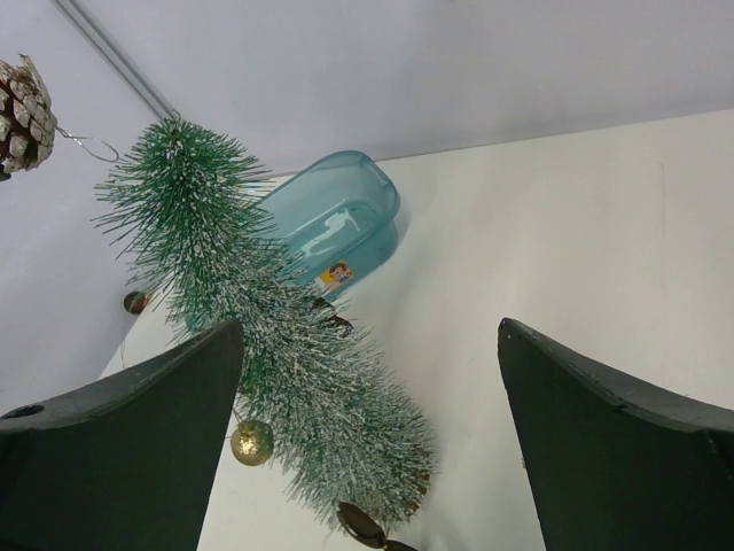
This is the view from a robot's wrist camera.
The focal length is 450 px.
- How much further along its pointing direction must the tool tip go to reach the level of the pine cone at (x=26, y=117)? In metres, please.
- Moving straight along its axis, the tool tip reaches the level of the pine cone at (x=26, y=117) after 0.071 m.
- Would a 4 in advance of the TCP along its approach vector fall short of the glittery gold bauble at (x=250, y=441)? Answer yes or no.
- no
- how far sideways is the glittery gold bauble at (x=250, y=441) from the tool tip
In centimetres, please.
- The arm's lateral step to align the jaws with the glittery gold bauble at (x=250, y=441) is 10.0 cm to the left.
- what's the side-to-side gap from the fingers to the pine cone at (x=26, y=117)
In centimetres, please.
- Measured sideways from the fingers, the position of the pine cone at (x=26, y=117) is 12.8 cm to the left.
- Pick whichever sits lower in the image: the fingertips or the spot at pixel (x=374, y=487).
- The spot at pixel (x=374, y=487) is lower in the image.
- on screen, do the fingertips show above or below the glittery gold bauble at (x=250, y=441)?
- In the 2D image, the fingertips are above the glittery gold bauble at (x=250, y=441).
